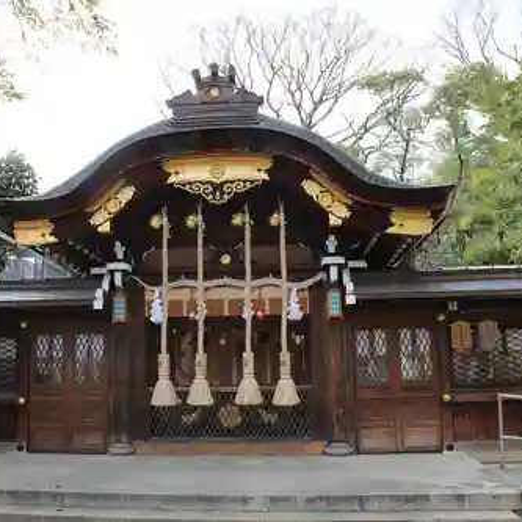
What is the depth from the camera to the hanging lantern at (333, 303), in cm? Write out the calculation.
Edge pixels: (334, 287), (334, 318)
Physical size across the view: about 38.8 cm
Size in pixels = 318 - 287 = 31 px
Focal length: about 630 px
Depth = focal length * physical size / size in pixels = 630 * 38.8 / 31 = 788.5 cm
